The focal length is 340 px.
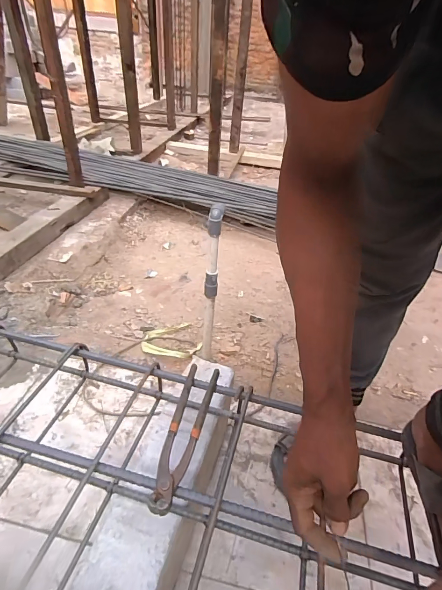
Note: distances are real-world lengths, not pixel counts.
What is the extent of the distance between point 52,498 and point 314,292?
0.660m

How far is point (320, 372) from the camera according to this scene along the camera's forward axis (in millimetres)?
311

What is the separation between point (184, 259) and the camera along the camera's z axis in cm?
145.1

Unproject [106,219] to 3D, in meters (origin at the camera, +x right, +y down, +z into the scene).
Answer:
(-0.525, -0.346, 1.535)

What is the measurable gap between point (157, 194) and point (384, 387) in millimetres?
1273

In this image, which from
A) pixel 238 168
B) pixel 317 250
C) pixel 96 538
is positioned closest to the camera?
pixel 317 250

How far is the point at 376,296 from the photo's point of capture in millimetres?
565

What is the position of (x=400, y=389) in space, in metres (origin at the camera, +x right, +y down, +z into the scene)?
(0.511, 0.269, 0.956)

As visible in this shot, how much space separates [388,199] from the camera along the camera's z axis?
0.483 meters

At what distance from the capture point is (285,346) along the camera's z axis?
1.086 m

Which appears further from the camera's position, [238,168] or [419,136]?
[238,168]

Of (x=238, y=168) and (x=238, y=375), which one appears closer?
(x=238, y=375)

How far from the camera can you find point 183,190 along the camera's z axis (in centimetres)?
168.9

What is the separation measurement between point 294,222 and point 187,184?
1.524m

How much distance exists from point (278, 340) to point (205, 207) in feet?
2.649

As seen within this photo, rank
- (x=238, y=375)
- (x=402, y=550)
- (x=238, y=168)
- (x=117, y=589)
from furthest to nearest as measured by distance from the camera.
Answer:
1. (x=238, y=168)
2. (x=238, y=375)
3. (x=402, y=550)
4. (x=117, y=589)

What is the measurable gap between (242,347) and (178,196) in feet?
2.963

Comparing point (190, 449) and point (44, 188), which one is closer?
point (190, 449)

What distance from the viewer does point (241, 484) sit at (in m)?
0.686

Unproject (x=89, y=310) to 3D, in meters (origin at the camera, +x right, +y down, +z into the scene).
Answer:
(-0.462, 0.053, 1.173)

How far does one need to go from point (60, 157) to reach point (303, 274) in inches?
76.53

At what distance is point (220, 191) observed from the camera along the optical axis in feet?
5.639

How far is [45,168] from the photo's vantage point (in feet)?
5.803
